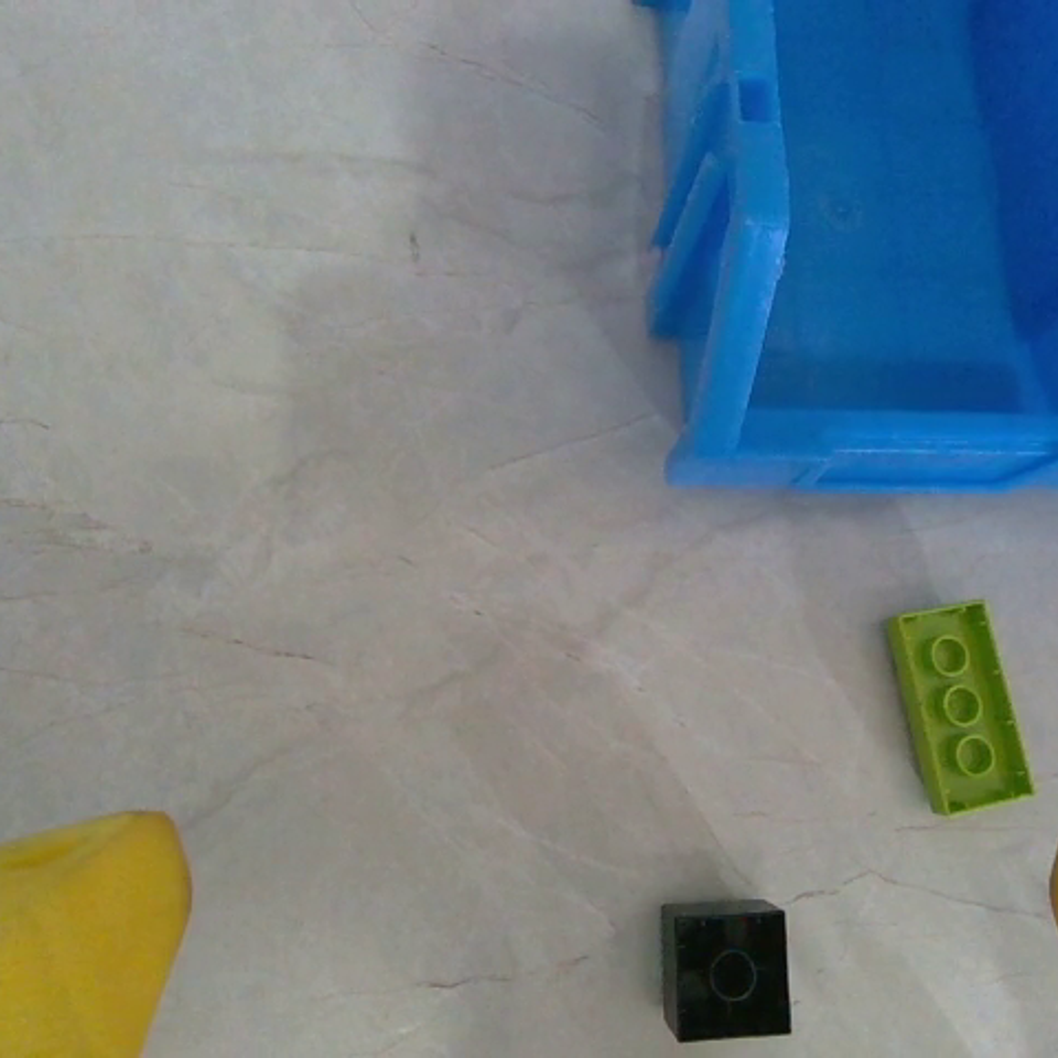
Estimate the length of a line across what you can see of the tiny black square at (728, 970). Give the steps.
Physical size ≈ 3.4 cm
Opposite edges: (664, 974), (786, 967)
Size in pixels = √((786 − 664)² + (974 − 967)²) = 122 px
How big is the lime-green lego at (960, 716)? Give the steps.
Physical size ≈ 6.3 cm
Opposite edges: (933, 611), (984, 805)
Size in pixels = √((984 − 933)² + (805 − 611)²) = 201 px
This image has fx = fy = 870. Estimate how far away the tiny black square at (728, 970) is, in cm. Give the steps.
Depth = focal length × physical size / size in pixels = 870 × 3.4 / 122 = 24.2 cm
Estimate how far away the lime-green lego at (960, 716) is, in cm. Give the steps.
Depth = focal length × physical size / size in pixels = 870 × 6.3 / 201 = 27.3 cm
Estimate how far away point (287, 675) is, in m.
0.256
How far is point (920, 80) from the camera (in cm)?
34.1
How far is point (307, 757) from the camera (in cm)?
25.2
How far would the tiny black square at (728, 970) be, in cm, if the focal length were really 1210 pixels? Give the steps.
Depth = focal length × physical size / size in pixels = 1210 × 3.4 / 122 = 33.7 cm
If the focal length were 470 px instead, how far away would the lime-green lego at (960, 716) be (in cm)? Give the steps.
Depth = focal length × physical size / size in pixels = 470 × 6.3 / 201 = 14.7 cm
